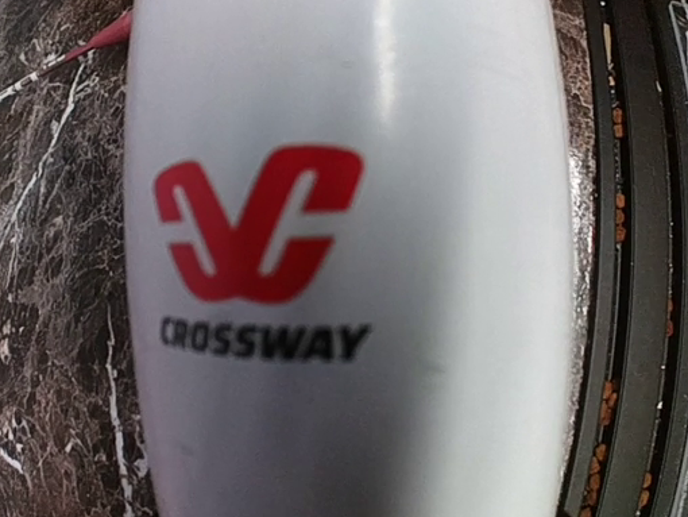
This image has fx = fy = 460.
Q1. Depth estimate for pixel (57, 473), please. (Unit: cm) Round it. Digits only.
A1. 22

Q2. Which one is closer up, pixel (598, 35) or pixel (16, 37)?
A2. pixel (598, 35)

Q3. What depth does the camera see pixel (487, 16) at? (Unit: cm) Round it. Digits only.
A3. 5

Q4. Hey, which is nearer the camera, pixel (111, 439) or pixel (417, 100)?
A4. pixel (417, 100)

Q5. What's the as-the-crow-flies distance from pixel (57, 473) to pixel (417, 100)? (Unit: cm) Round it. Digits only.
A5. 29

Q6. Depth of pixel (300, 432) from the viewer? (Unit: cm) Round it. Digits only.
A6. 5

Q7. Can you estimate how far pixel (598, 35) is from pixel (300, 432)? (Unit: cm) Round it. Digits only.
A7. 26

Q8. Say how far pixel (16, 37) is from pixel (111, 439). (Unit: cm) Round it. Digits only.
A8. 36

